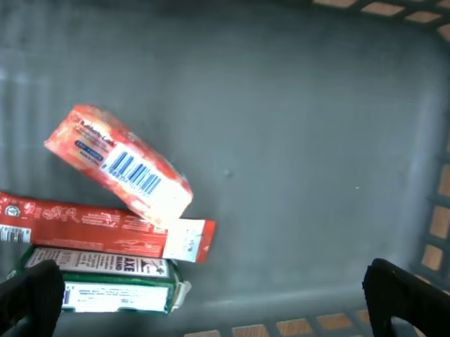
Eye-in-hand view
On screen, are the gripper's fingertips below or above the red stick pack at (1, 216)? below
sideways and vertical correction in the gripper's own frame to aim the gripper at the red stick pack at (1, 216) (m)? 0.127 to the left, then 0.032 down
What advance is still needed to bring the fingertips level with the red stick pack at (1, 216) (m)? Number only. 0.078
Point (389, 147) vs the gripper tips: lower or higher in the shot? higher
